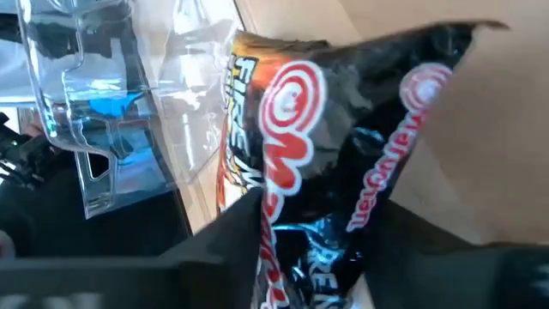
Operator: Does the camera see the point at <159, 118> at a greater distance than the point at <316, 81>?
Robot: Yes.
Operator: Looking at this photo, is the point at <422, 99> or the point at <444, 166> farther from where the picture was taken?
Robot: point at <444, 166>
Operator: Depth estimate for the point at <458, 242>, please. Measure in centimeters. Number only.
Robot: 6.2
Operator: How far do you reckon the point at <458, 242> is from the point at <534, 209>, in centimeters? Number only.
Robot: 2.1
Operator: Could you figure out which of the point at <135, 177> and the point at <534, 209> is farther away?
Robot: point at <135, 177>
